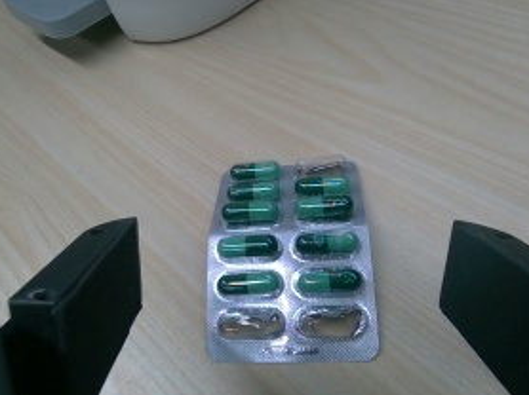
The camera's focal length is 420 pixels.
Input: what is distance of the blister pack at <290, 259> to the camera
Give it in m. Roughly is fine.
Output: Looks like 0.14m.
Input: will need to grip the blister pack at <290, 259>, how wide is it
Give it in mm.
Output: 57mm, roughly.
